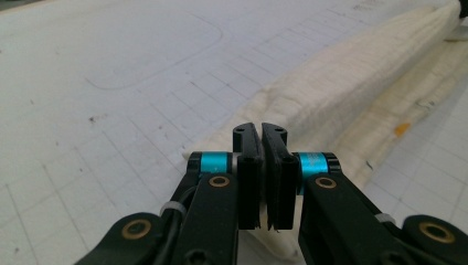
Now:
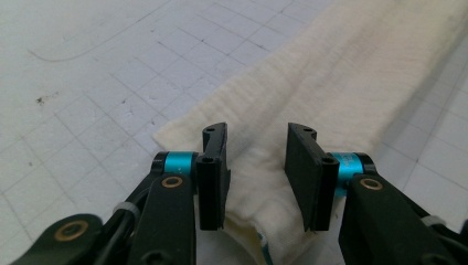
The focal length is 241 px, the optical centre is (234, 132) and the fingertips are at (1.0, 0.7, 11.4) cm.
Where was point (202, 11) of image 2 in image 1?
[229, 61]
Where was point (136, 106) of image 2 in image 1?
[170, 132]
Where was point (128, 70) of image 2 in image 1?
[165, 102]
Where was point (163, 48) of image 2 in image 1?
[195, 87]
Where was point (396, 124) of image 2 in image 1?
[387, 170]
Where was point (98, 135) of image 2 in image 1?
[138, 152]
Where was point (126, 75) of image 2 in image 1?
[163, 106]
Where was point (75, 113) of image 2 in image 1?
[120, 132]
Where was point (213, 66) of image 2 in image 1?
[235, 107]
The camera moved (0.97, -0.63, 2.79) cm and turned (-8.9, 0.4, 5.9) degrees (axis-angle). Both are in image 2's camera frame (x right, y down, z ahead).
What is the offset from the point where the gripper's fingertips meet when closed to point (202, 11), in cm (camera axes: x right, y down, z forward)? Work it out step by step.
Match in image 1: (229, 61)
Lens distortion: small
Corrected for the turn = (229, 61) rotated by (8.9, -0.4, -5.9) degrees = (217, 19)
Shift in x = 217 - 202 = 15 px
Pixels from centre = 217 - 234 = -17 px
Depth = (focal length · move right - pixels from centre · move ahead) / shift = (241 · 0.97 - (-17) · 2.79) / 15 = (233.77 - (-47.43)) / 15 = 281.2 / 15 = 18.7 cm
Right of the camera = (x - centre x) · depth / focal length = (202 - 234) · 18.7 / 241 = -2.5 cm
Down from the camera = (y - centre y) · depth / focal length = (11 - 132) · 18.7 / 241 = -9.4 cm
From the fingertips = (right, down, depth) - fingertips = (-2.5, -9.4, 18.7) - (1.0, 0.7, 11.4) = (-3.5, -10.1, 7.3) cm
Between the fingers? no
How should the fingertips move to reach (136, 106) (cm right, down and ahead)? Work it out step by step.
Match in image 1: (170, 132)
Lens distortion: small
Corrected for the turn = (170, 132) rotated by (8.9, -0.4, -5.9) degrees = (166, 101)
Shift in x = 166 - 136 = 30 px
Pixels from centre = 166 - 234 = -68 px
Depth = (focal length · move right - pixels from centre · move ahead) / shift = (241 · 0.97 - (-68) · 2.79) / 30 = (233.77 - (-189.72)) / 30 = 423.49 / 30 = 14.1 cm
Right of the camera = (x - centre x) · depth / focal length = (136 - 234) · 14.1 / 241 = -5.7 cm
Down from the camera = (y - centre y) · depth / focal length = (106 - 132) · 14.1 / 241 = -1.5 cm
From the fingertips = (right, down, depth) - fingertips = (-5.7, -1.5, 14.1) - (1.0, 0.7, 11.4) = (-6.7, -2.2, 2.7) cm
Between the fingers? no
